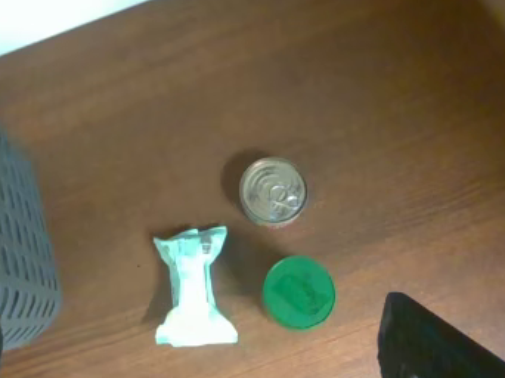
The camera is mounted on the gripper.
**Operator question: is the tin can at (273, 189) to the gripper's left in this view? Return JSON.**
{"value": false}

